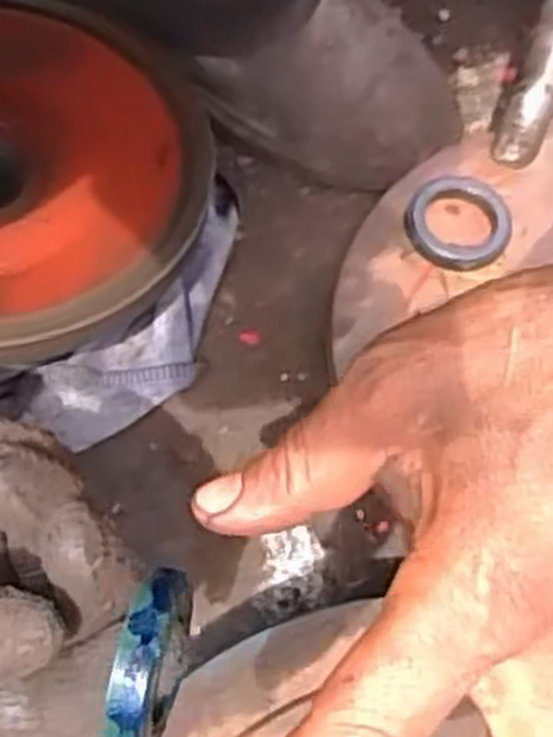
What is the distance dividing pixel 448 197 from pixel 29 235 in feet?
0.61

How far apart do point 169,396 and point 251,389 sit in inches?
1.52

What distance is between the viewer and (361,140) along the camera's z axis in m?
0.53

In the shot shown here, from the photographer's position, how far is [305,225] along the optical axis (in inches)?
20.93

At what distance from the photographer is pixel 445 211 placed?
48.2cm

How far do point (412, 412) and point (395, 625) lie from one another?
0.161 ft

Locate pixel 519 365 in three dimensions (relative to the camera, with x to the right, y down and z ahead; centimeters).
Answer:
(5.2, 0.0, 23.1)

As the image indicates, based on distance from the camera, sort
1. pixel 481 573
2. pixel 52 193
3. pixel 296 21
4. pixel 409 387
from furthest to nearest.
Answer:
pixel 296 21
pixel 52 193
pixel 409 387
pixel 481 573

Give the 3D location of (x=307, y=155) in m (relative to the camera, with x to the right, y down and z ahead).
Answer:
(0.014, -0.106, 0.538)

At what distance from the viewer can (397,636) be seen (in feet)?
0.71

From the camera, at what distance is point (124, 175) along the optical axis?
46.8cm

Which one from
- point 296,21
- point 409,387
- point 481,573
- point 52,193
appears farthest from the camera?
point 296,21

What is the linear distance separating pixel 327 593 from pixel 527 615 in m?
0.24

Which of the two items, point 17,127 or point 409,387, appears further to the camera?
point 17,127

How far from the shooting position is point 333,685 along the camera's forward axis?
0.22 metres

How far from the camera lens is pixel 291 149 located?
0.54 m

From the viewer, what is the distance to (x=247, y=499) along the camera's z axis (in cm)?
26.5

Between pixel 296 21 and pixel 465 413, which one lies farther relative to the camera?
pixel 296 21

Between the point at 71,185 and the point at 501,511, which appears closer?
the point at 501,511

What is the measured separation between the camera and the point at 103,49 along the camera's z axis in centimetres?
49.1

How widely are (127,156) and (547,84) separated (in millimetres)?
190

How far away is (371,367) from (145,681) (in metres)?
0.09

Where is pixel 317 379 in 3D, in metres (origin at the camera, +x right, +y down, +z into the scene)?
(0.019, 0.005, 0.488)
